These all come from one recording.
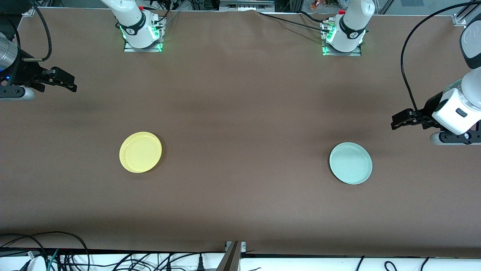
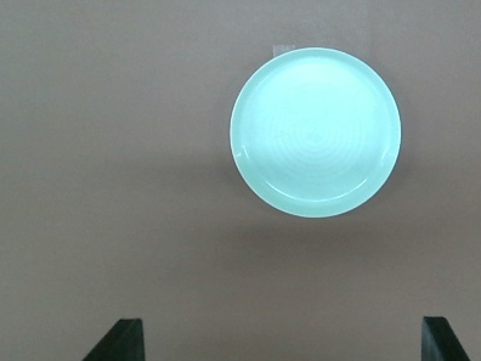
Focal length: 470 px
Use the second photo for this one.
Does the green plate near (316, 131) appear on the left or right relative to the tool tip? Right
